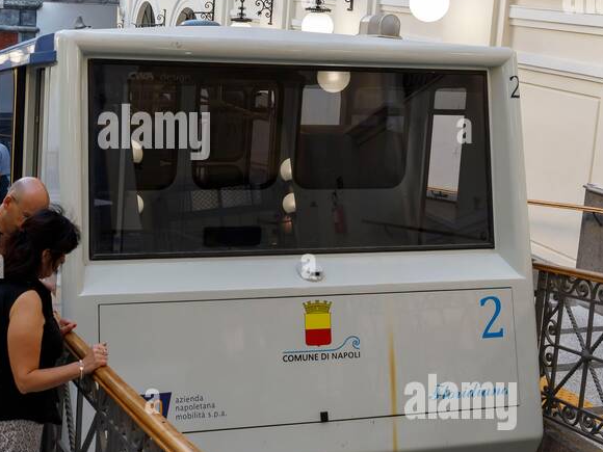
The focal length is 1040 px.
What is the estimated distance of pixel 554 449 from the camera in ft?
20.6

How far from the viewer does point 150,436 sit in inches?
125

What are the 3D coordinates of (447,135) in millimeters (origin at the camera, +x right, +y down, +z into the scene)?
(685, -433, 5071)

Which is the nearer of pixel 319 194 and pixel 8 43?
pixel 319 194

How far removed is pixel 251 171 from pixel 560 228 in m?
6.88

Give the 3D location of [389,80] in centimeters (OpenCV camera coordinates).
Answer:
(40, -68, 493)

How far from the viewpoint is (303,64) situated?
4.70m

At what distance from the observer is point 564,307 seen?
6.22 m

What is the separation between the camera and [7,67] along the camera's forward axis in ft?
19.0

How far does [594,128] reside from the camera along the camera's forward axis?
10.5m

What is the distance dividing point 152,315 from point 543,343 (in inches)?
115

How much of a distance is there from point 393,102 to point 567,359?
133 inches

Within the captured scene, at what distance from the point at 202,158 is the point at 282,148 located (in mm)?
382

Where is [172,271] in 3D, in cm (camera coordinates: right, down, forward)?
(-55, 19, 437)

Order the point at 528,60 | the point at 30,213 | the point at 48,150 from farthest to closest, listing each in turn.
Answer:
1. the point at 528,60
2. the point at 48,150
3. the point at 30,213

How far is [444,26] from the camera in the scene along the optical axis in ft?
41.6

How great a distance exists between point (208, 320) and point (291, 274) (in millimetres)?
455

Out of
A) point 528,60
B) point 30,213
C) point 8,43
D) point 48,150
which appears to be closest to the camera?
point 30,213

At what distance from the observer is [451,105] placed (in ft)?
16.6

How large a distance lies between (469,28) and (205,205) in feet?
27.1

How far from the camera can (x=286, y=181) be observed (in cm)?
470

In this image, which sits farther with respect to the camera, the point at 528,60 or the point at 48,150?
the point at 528,60

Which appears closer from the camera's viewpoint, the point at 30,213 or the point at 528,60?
the point at 30,213
